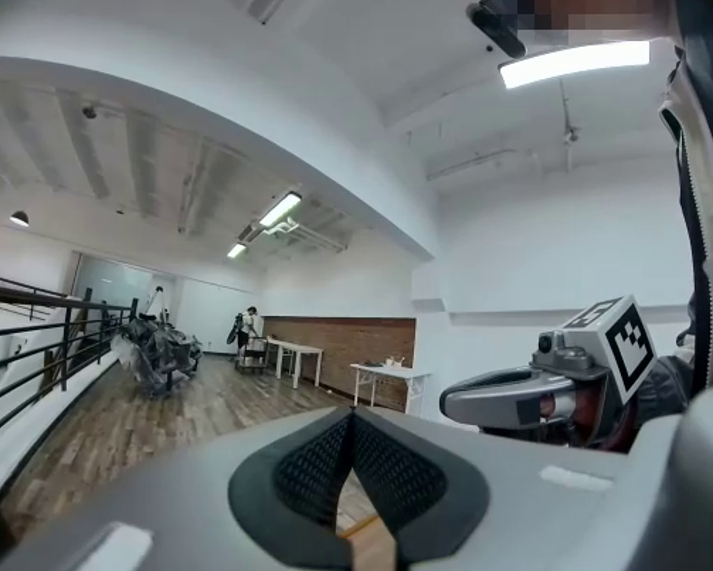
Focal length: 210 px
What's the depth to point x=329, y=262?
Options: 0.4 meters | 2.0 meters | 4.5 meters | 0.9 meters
4.5 meters

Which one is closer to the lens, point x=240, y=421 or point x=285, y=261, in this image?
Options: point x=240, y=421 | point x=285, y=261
point x=240, y=421

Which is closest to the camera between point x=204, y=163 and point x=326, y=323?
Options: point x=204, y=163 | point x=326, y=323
point x=204, y=163

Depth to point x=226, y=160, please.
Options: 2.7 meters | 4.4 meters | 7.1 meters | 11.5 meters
2.7 meters

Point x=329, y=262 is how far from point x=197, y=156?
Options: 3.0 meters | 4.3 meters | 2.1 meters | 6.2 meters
3.0 meters

